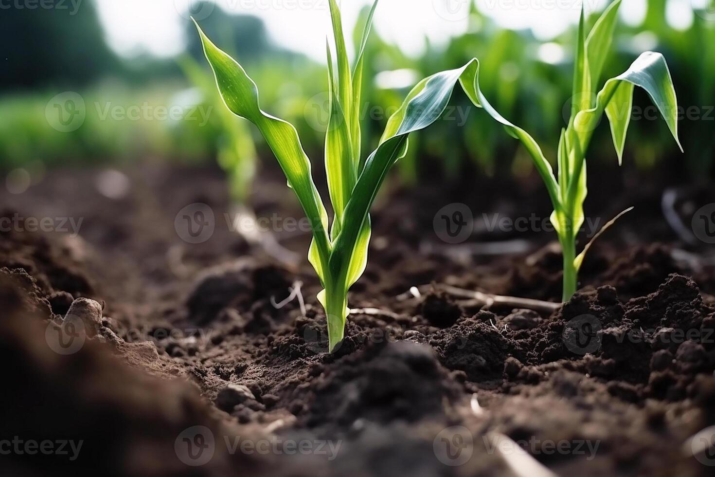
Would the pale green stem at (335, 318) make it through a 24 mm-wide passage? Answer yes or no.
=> Yes.
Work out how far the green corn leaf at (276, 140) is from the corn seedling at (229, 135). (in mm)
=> Around 455 mm.
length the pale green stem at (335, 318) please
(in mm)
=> I'd put the pale green stem at (335, 318) at 31 mm.
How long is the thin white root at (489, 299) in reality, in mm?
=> Around 100 mm, longest side.
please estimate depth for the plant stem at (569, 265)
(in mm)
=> The camera is 422 mm from the plant stem at (569, 265).
